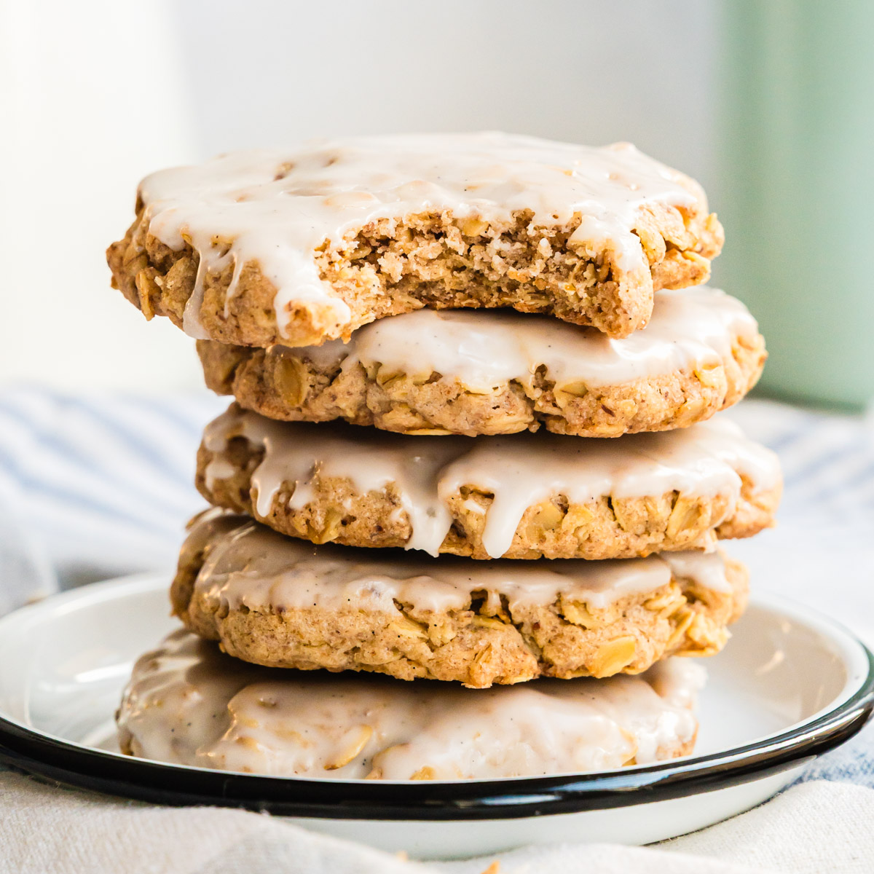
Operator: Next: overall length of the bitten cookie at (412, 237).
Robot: 8 centimeters
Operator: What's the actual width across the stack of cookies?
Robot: 8 centimeters
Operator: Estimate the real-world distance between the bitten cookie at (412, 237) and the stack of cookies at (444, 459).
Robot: 3 centimeters
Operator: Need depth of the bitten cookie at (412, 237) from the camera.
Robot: 21 centimeters
